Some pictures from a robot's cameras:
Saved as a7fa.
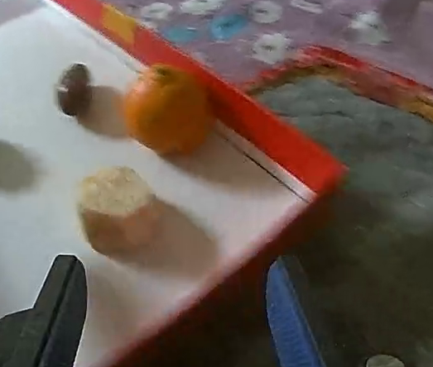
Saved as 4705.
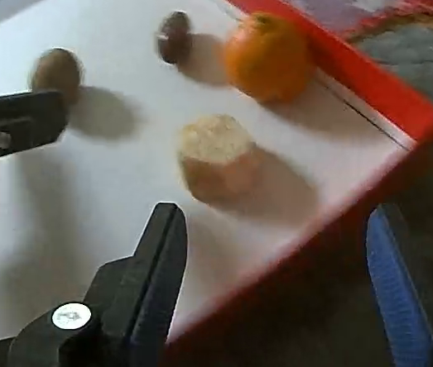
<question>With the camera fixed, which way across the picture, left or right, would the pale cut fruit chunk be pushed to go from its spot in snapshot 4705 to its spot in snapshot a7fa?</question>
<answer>left</answer>
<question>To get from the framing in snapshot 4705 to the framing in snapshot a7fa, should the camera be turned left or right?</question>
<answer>right</answer>
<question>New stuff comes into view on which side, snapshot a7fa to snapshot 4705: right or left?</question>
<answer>left</answer>
